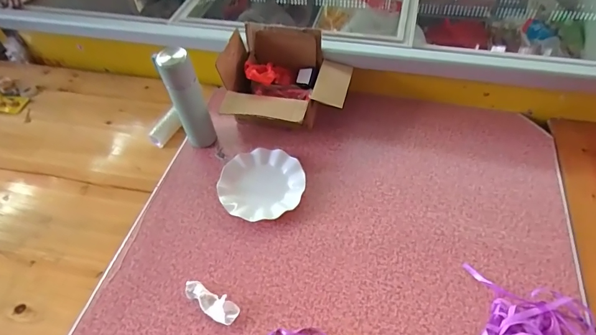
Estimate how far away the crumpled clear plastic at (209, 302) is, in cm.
67.6
